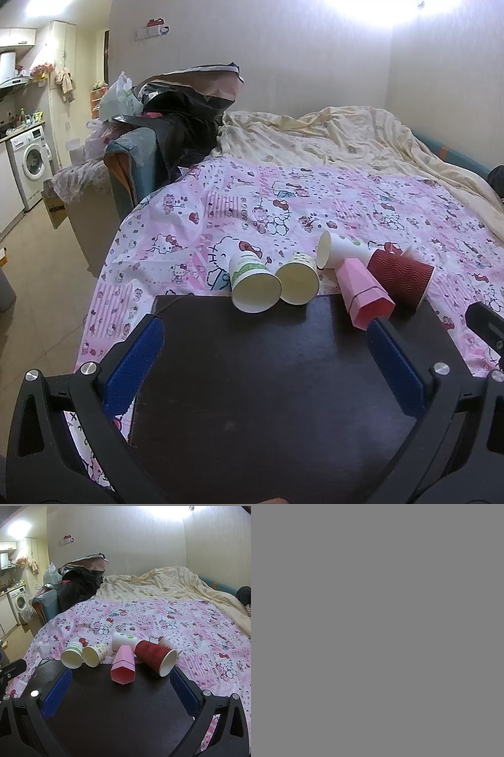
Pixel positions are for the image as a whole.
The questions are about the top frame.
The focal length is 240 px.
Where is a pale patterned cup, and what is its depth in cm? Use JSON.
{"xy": [299, 279], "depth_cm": 34.6}
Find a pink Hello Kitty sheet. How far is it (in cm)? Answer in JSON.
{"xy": [301, 202], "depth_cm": 62.2}
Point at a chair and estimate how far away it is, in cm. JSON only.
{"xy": [140, 161], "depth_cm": 45.0}
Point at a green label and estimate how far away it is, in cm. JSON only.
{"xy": [249, 267], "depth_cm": 33.0}
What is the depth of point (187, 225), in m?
0.484
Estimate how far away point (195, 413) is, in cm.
21.2
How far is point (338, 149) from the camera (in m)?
1.168
